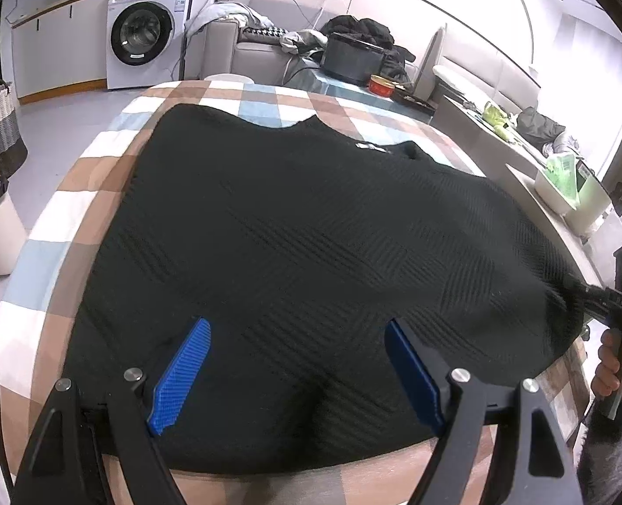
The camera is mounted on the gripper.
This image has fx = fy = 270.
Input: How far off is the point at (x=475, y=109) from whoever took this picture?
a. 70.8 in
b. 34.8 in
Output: b
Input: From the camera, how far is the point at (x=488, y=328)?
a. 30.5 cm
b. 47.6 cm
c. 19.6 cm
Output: c
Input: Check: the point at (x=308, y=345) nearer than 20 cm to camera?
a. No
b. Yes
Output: b
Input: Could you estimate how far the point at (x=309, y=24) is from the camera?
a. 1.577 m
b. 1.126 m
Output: a
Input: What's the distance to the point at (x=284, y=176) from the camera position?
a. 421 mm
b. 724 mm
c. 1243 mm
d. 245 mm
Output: d
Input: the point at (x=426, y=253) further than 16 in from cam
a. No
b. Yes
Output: a
